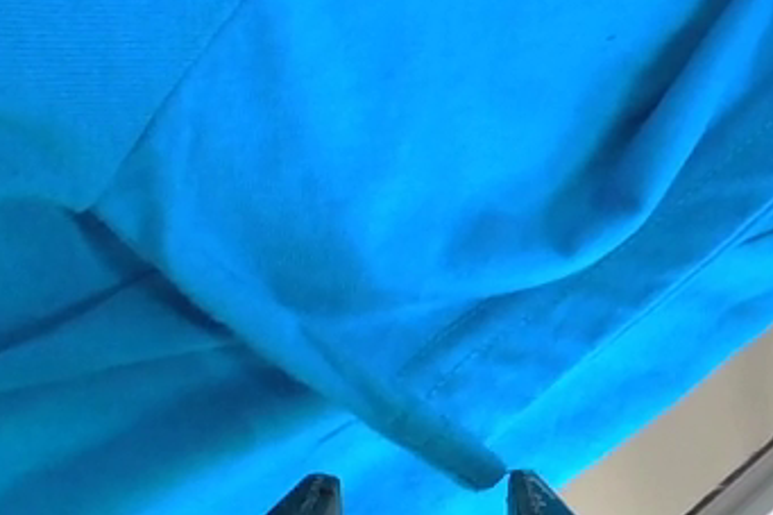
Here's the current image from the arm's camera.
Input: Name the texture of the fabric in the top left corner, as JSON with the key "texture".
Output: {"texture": "fine ribbed lines"}
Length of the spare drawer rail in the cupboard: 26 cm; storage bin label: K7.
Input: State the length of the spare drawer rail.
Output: 26 cm
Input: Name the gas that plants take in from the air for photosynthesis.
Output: Carbon dioxide
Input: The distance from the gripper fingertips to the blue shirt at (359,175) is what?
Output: 53 millimeters.
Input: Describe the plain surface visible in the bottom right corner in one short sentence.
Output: It is a smooth, beige surface.
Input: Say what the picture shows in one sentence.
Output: The picture shows a close-up of creased, bright blue fabric with stitched seams, with two dark gripper tips at the bottom edge.
